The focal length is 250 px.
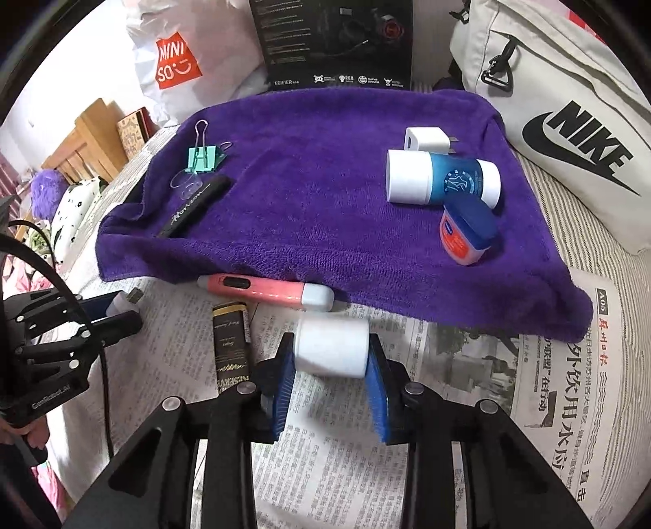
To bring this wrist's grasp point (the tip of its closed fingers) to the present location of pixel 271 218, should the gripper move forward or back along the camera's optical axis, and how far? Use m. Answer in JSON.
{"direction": "forward", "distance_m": 0.040}

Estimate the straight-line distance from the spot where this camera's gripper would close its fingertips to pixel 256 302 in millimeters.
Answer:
53

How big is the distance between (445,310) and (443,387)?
0.134ft

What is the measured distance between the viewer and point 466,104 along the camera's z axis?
0.176m

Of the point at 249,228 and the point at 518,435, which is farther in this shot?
the point at 249,228

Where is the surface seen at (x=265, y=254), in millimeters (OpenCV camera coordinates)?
(-31, -10, 115)

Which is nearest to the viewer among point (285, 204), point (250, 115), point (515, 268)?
point (515, 268)

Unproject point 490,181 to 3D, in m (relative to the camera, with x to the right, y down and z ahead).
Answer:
(0.100, -0.060, 0.126)

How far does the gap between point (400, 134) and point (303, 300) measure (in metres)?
0.185

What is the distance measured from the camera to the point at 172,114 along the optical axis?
28.6 centimetres

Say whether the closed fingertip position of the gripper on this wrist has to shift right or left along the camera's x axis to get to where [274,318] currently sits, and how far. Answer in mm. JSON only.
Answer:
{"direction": "left", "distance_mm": 34}

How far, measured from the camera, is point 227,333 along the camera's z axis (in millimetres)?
128

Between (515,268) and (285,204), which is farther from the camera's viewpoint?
(285,204)

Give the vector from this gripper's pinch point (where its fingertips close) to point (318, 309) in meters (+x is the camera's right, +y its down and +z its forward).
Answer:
(-0.008, -0.020, 0.001)

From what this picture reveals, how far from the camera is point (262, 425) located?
2.44 inches

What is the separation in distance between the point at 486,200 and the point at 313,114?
0.630 ft

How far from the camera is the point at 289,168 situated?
0.635ft

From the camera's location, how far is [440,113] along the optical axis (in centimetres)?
19.1

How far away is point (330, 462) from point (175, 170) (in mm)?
283

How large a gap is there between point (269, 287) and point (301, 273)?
23 mm

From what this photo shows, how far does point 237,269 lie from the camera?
0.130 metres

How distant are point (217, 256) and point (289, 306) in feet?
0.157

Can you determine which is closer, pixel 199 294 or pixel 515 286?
pixel 515 286

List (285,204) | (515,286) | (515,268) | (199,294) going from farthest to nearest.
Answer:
(285,204), (199,294), (515,268), (515,286)

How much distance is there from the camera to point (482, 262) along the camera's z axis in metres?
0.133

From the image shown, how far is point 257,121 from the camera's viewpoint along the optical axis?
0.767 ft

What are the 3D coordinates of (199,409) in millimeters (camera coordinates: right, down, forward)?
(-44, 44, 66)
